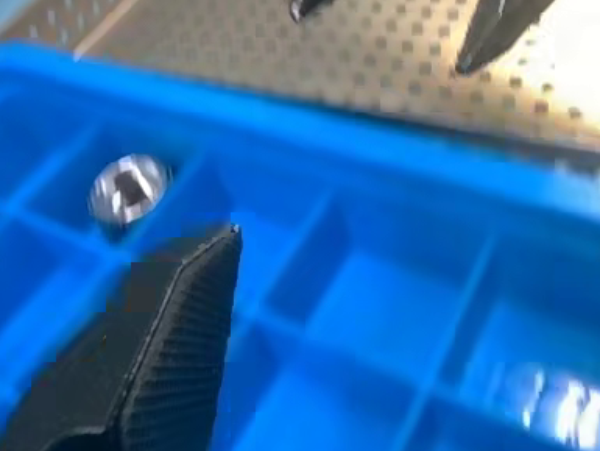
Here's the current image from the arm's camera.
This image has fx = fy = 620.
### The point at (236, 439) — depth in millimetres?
roughly 193 mm

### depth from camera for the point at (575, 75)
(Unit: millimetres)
roughly 273 mm

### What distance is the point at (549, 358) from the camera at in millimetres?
roughly 179 mm

